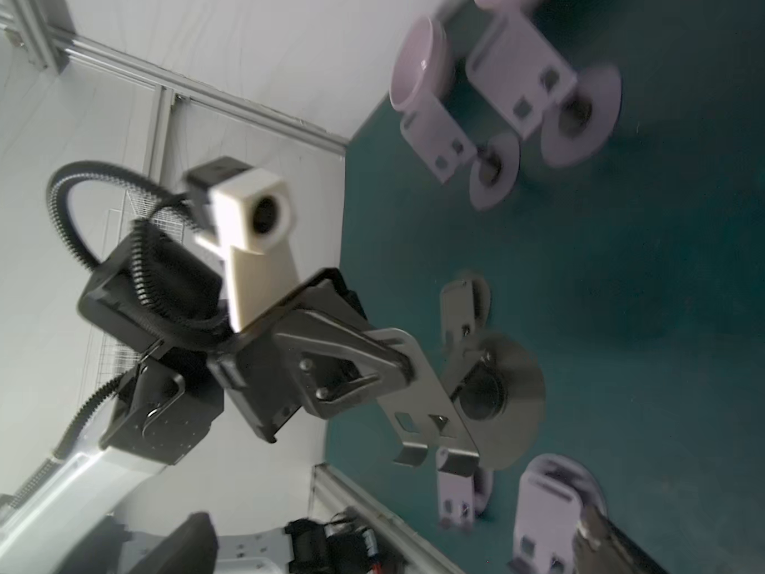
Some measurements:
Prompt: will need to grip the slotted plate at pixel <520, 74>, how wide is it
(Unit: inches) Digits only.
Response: 3.2

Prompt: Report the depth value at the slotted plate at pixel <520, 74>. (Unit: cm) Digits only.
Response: 32.0

